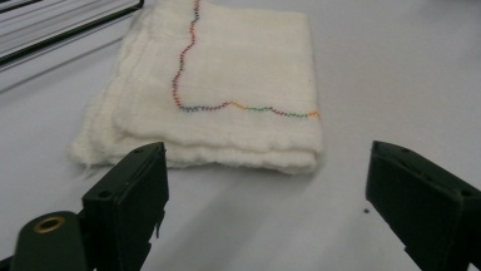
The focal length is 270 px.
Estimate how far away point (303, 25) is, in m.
0.222
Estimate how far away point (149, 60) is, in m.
0.185
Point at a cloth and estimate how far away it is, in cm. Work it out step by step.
Location: (236, 72)
Opposite edges: (112, 78), (316, 85)
Apparent size = sqrt((316 - 112)^2 + (85 - 78)^2) = 204 px
Real size: about 13.5 cm
Distance from the camera = focal length * real size / apparent size = 270 * 13.5 / 204 = 17.9 cm
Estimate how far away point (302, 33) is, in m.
0.216
